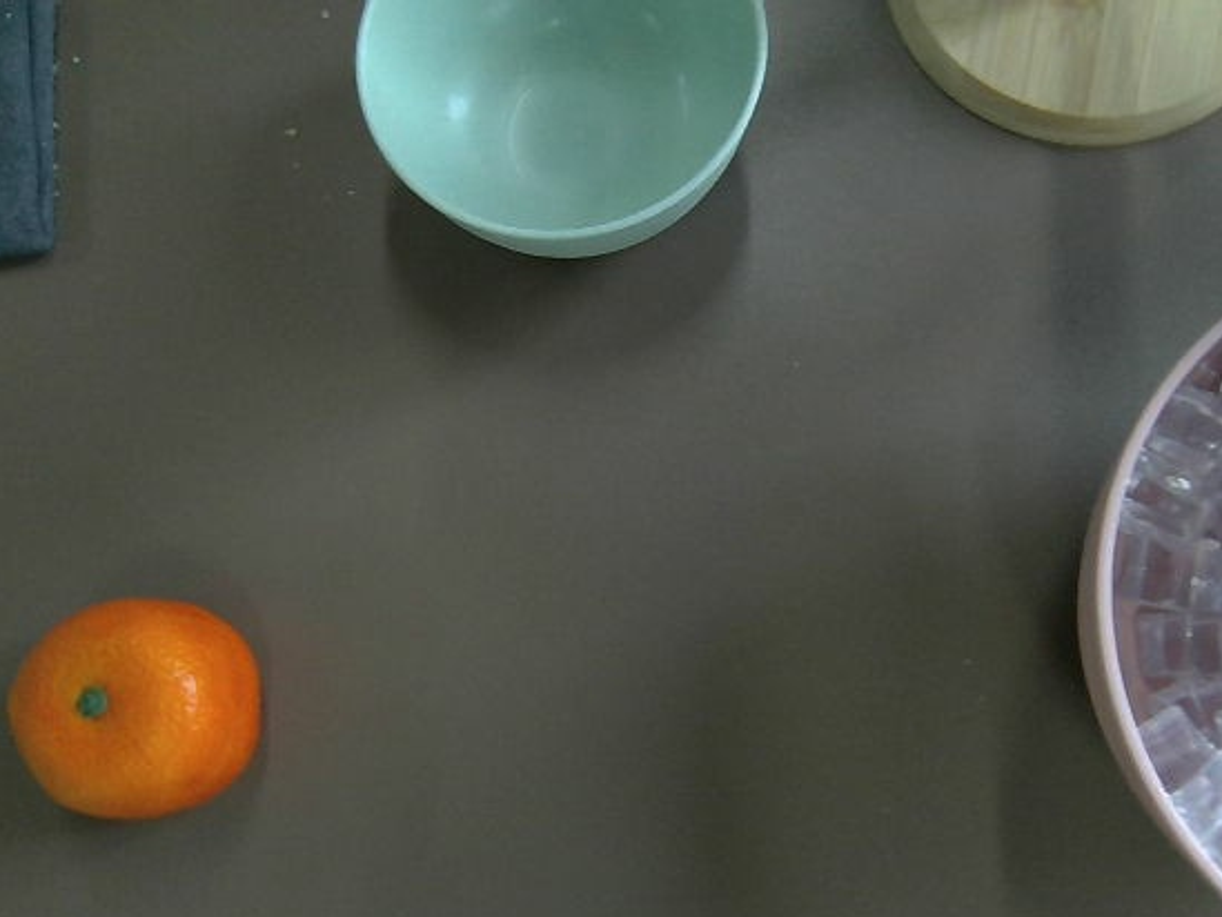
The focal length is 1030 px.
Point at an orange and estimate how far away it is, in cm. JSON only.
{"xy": [136, 708], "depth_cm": 31.6}
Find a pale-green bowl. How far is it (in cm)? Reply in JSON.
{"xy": [553, 101], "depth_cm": 38.8}
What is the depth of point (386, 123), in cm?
34.5
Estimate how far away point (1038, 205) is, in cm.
37.6
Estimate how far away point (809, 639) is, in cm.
35.8
